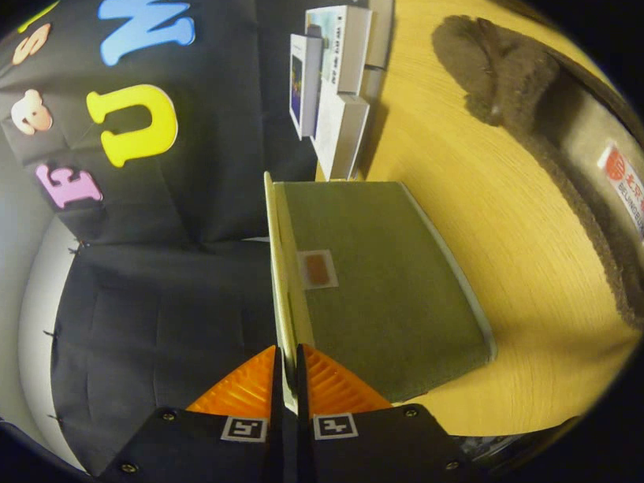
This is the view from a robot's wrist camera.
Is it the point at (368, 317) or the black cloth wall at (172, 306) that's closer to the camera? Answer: the point at (368, 317)
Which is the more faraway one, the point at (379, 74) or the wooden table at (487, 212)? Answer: the point at (379, 74)
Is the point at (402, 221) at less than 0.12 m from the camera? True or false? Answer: false
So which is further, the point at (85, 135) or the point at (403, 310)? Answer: the point at (85, 135)
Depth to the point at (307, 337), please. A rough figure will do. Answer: 0.16 m
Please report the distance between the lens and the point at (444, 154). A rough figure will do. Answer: 0.24 m
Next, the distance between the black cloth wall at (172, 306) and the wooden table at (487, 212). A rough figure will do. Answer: 1.04 m
